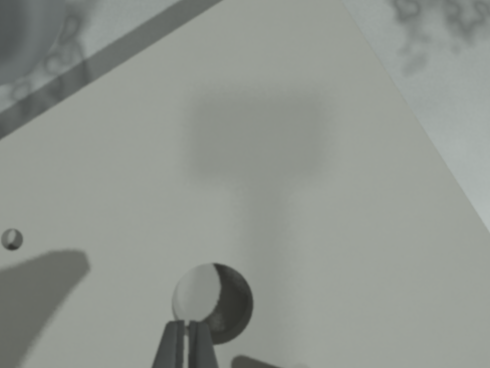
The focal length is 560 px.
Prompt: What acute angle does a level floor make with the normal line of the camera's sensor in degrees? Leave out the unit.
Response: 83

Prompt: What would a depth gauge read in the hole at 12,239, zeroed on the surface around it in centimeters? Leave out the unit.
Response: 0.6

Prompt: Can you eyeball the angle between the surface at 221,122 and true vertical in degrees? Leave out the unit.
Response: 90

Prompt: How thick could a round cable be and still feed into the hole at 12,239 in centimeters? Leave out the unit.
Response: 0.7

